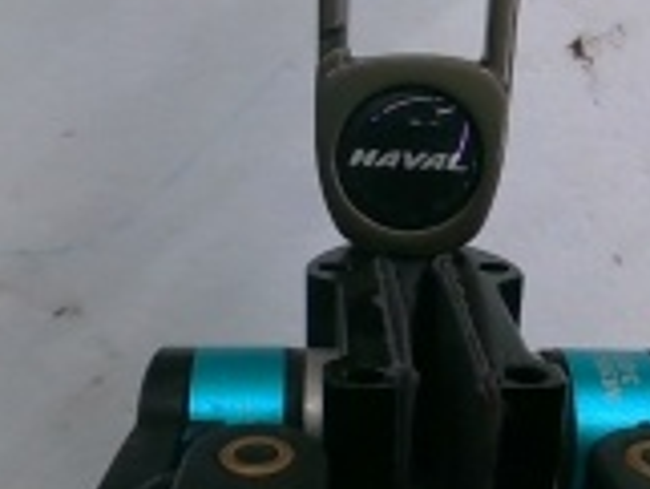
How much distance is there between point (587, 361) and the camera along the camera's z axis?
0.09m

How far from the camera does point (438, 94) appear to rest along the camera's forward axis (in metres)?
0.08

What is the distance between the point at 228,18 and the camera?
0.552ft

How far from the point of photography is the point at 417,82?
0.08 m

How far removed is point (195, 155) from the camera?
16.8cm

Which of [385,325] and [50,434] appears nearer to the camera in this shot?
[385,325]

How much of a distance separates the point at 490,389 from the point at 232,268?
0.326 ft

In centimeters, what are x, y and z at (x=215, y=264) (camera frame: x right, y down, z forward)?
(-2.1, 0.4, 17.0)

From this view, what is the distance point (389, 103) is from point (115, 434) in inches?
4.31

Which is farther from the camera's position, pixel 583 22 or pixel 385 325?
pixel 583 22

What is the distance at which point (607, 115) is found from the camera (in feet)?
0.60

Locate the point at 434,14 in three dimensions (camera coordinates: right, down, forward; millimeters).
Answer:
(22, -45, 175)

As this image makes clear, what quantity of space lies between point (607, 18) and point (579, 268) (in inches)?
2.03

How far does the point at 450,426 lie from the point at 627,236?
11.4cm

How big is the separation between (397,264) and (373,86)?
1.9 centimetres

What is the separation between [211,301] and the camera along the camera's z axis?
0.559 feet

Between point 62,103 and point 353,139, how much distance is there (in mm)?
96

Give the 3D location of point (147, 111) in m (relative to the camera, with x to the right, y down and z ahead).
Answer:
(-0.034, -0.025, 0.167)

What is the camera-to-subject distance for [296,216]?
0.17m

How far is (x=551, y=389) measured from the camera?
3.02 inches
